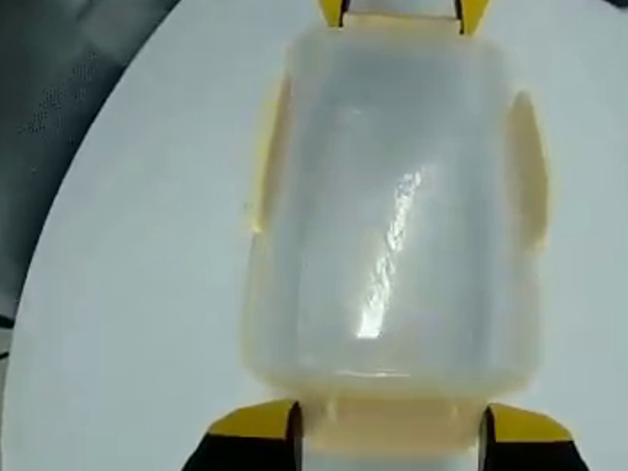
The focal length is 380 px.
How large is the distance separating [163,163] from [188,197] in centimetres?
3.7

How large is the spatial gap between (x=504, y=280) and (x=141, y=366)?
22.0cm

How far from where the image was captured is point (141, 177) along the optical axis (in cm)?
24.6

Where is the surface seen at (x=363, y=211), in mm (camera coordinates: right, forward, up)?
(25, 190, 12)

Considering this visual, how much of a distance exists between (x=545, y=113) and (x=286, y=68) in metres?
0.195

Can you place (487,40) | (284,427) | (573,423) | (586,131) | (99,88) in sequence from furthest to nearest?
(99,88) > (487,40) > (586,131) > (573,423) > (284,427)

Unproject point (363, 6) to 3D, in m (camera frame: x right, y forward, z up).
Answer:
(0.035, 0.279, 0.197)

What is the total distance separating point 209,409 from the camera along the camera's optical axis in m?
0.192

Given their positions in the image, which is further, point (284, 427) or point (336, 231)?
point (336, 231)

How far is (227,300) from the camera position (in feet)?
0.691

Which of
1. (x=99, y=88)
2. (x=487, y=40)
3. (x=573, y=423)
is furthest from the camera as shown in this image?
(x=99, y=88)

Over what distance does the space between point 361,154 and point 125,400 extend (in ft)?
0.678

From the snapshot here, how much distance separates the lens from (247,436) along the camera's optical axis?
0.288ft

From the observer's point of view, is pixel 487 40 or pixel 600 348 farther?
pixel 487 40

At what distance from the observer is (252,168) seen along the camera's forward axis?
23.6cm

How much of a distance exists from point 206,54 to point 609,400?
1.266ft

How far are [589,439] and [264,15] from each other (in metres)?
0.401

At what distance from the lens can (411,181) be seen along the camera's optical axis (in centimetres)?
19.2

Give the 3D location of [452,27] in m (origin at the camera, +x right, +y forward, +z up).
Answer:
(0.070, 0.169, 0.112)

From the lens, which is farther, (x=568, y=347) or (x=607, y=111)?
(x=607, y=111)

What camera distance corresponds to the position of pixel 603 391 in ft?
0.529

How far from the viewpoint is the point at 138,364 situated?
204 mm

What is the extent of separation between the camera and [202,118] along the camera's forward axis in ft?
0.838
